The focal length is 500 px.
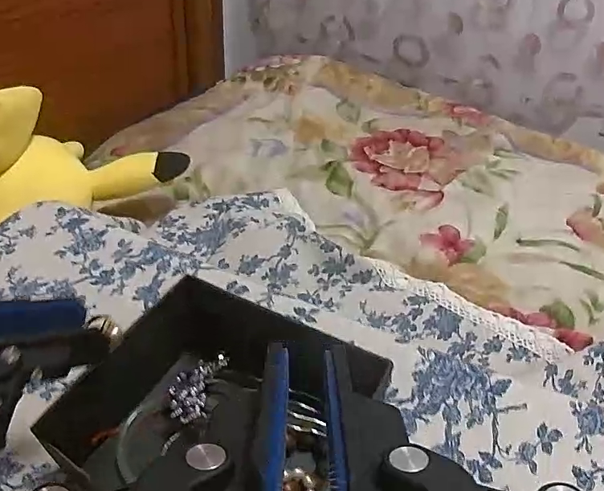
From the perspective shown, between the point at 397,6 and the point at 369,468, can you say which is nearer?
the point at 369,468

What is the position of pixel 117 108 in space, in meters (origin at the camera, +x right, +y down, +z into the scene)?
(-0.451, -0.334, 1.121)

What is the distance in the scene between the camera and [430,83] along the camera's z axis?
1.961 metres

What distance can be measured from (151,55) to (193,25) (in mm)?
193

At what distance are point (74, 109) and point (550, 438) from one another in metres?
1.073

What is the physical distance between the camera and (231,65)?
232.4 cm

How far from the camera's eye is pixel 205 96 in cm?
123.5

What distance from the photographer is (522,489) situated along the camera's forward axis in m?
0.228

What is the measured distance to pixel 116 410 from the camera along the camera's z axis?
250mm

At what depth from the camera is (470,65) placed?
1.836 metres

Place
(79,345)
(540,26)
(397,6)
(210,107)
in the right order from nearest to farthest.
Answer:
(79,345)
(210,107)
(540,26)
(397,6)

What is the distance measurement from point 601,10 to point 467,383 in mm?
1820

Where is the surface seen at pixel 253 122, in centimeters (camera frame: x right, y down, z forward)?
(-11.3, -28.4, 111.9)

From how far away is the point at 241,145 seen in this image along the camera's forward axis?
1.038 m

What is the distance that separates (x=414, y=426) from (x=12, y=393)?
21.2cm

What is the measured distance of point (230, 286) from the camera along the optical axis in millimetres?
355

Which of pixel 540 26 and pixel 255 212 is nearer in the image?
pixel 255 212

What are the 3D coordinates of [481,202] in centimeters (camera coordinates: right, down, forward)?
(35.9, -8.5, 94.6)

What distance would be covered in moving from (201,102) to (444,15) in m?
1.144

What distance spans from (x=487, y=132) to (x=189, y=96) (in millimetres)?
825

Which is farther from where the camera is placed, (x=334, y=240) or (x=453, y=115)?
(x=453, y=115)

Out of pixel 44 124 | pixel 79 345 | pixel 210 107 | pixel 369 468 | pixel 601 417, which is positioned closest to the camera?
pixel 369 468

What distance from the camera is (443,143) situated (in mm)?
1135
